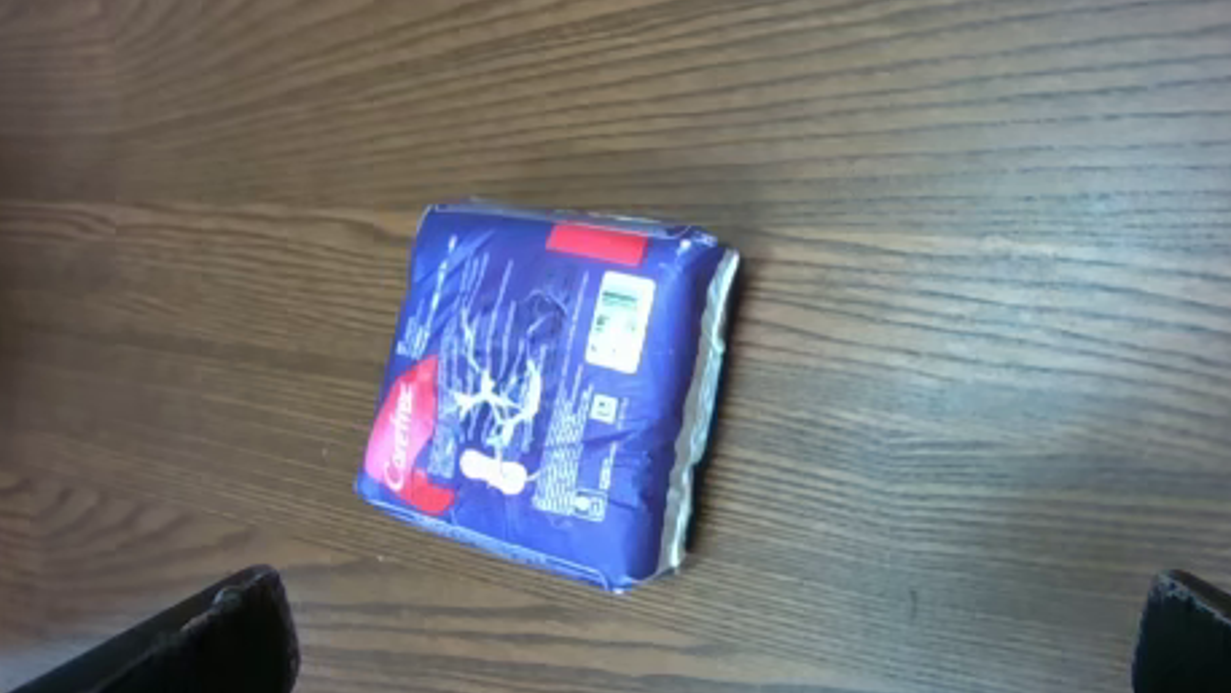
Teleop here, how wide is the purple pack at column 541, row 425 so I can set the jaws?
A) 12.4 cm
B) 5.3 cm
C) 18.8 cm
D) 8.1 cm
A
